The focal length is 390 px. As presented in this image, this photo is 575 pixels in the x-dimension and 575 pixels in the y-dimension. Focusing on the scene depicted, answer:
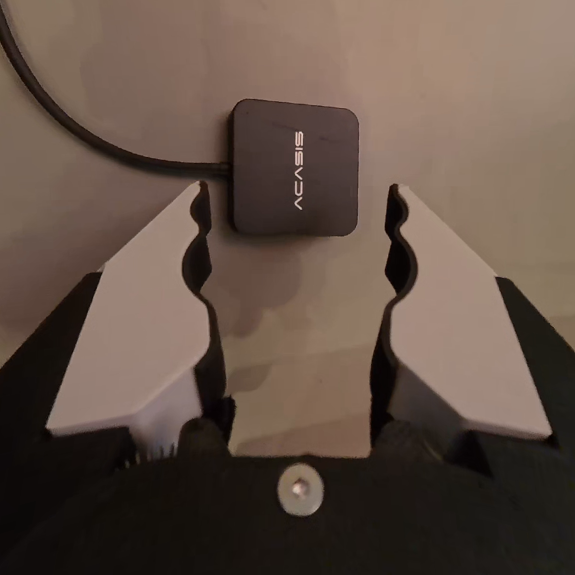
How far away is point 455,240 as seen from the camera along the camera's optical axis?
10.1cm

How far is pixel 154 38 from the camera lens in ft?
0.500

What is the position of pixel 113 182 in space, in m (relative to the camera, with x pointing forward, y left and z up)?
(0.161, 0.075, 0.046)

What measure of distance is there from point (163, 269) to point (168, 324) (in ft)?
0.059

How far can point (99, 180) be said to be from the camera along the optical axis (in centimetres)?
15.9

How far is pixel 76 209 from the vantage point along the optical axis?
159mm

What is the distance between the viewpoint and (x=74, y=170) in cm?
15.6

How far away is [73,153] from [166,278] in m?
0.103

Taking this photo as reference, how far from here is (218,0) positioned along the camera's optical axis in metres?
0.156

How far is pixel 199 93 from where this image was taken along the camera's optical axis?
16.2 centimetres

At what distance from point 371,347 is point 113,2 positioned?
202 millimetres

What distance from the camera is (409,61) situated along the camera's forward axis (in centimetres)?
18.7

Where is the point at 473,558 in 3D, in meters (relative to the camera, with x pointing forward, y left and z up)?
(0.049, -0.021, -0.030)

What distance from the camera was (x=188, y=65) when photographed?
159mm

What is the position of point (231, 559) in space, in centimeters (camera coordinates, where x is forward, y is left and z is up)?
(5.0, 0.6, -3.0)

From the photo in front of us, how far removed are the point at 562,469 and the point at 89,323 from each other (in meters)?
0.084
